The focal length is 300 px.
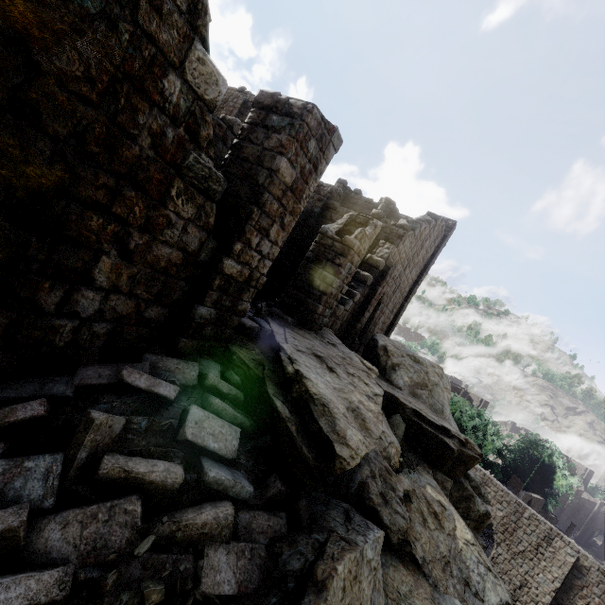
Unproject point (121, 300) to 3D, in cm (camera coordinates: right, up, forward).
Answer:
(-265, 3, 442)

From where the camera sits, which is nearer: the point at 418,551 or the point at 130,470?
the point at 130,470

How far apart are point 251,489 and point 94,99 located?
490 centimetres

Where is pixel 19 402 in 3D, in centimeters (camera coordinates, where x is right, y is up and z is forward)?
(-332, -117, 354)

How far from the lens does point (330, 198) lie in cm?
1658

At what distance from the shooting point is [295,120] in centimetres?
527

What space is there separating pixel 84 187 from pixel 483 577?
36.8 ft

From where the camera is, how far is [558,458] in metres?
42.7

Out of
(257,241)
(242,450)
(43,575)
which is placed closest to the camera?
(43,575)

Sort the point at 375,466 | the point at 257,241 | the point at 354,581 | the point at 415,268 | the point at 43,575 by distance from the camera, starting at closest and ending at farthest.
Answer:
the point at 43,575
the point at 354,581
the point at 257,241
the point at 375,466
the point at 415,268

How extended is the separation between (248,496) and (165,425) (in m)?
1.45

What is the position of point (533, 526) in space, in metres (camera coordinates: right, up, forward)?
(16.68, -16.13, 21.83)

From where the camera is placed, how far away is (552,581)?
64.8 ft

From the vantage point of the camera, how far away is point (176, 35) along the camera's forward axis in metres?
3.39

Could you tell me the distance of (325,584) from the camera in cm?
335

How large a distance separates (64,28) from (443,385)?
18.9m

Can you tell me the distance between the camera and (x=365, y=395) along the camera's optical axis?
709cm

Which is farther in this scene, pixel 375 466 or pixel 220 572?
pixel 375 466

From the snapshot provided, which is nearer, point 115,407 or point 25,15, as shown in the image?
point 25,15

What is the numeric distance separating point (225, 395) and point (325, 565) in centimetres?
286

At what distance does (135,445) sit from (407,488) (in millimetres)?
5946

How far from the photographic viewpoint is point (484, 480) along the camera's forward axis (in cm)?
2530

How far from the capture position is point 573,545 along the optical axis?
65.6 ft
